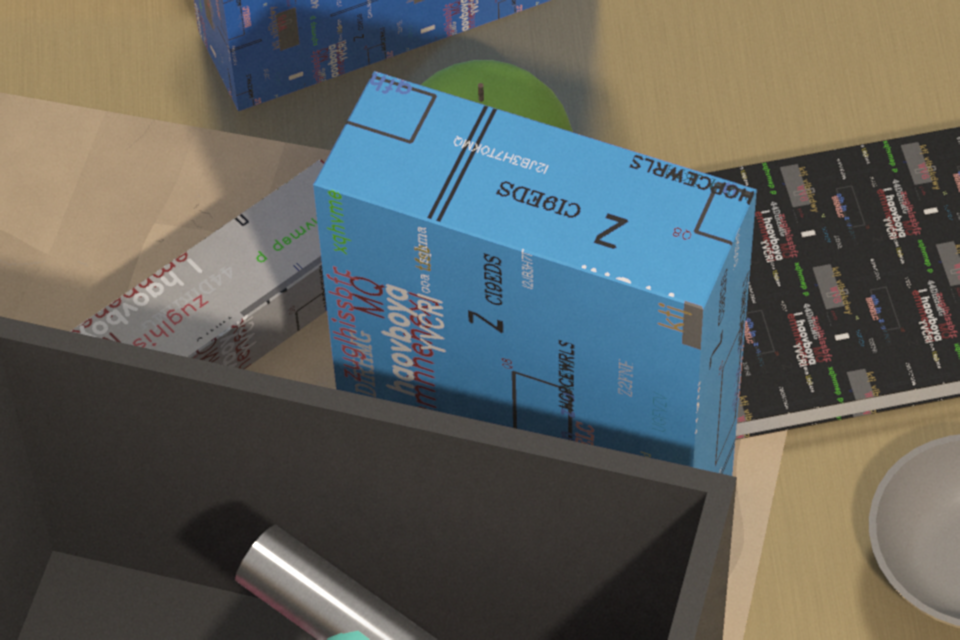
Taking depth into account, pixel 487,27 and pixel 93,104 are 0.19 metres apart.
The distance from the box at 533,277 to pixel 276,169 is 0.30 metres.
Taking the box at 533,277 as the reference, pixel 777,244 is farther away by 0.23 metres.
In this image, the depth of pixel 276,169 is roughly 1.48 metres.
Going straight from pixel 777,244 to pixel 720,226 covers 0.24 metres.
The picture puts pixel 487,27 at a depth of 1.53 metres.
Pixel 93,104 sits 1.50 metres from the camera.
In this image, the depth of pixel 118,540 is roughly 1.34 metres.
